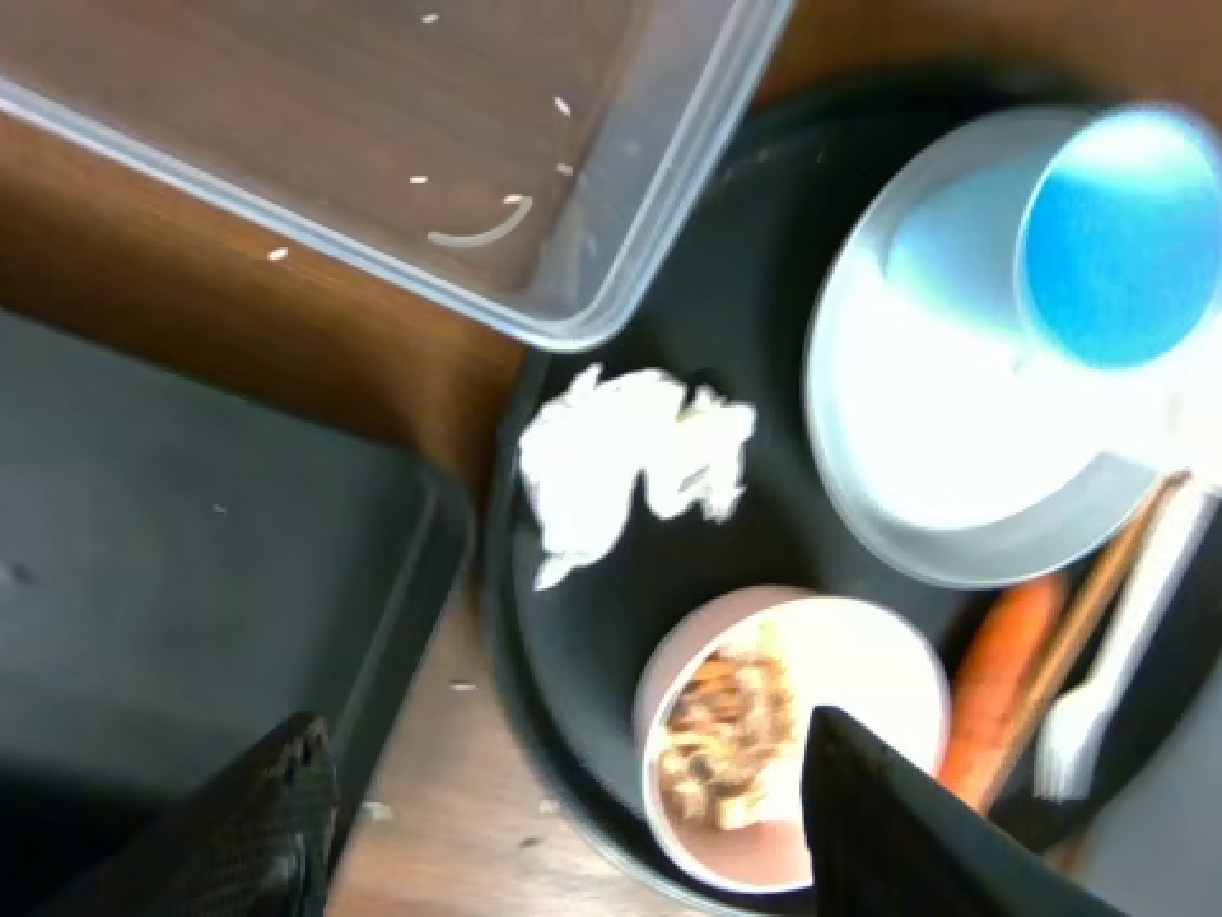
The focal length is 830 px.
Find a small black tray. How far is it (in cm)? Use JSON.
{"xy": [818, 151], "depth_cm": 30.9}
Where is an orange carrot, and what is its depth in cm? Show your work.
Pixel: (1017, 627)
Edges: (961, 669), (1018, 692)
Apparent size = sqrt((1018 - 961)^2 + (692 - 669)^2) = 61 px
Actual size: about 2.5 cm
Depth = focal length * actual size / apparent size = 830 * 2.5 / 61 = 34.0 cm
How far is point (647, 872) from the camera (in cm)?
34.2
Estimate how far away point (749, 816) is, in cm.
32.6
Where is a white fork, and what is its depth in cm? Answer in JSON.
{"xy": [1078, 714], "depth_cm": 38.7}
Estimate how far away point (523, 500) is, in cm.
30.4
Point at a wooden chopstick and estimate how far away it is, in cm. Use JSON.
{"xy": [1090, 602], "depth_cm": 37.6}
